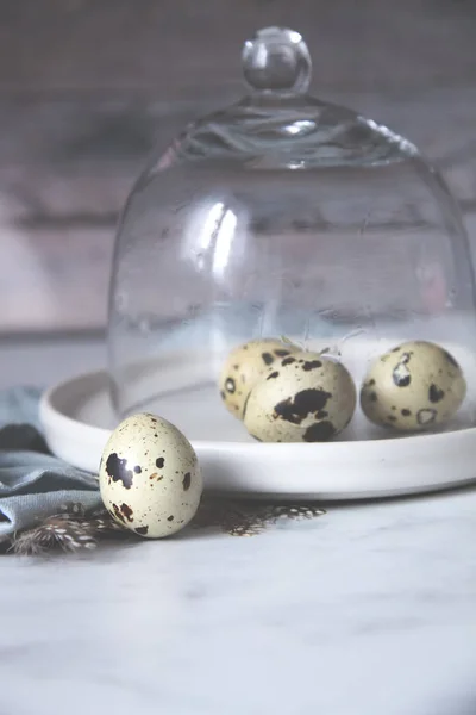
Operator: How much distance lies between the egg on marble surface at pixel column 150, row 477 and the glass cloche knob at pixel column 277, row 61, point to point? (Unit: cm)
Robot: 15.8 cm.
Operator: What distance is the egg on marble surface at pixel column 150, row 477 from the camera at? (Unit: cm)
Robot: 47.0 cm.
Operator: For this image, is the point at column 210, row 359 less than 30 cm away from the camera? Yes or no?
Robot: No.
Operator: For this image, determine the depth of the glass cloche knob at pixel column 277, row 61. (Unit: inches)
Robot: 22.2 in.
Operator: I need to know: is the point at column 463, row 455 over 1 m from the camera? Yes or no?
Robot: No.
